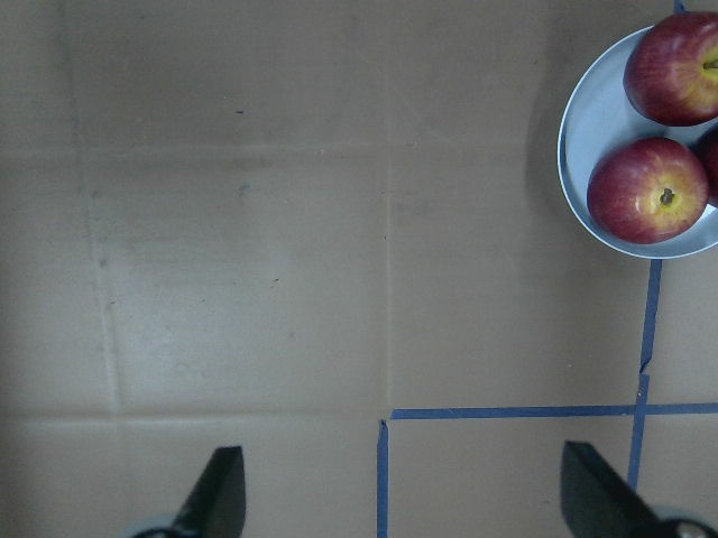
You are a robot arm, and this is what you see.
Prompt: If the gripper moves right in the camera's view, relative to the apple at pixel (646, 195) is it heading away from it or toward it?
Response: toward it

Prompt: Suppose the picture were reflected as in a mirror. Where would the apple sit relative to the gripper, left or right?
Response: left

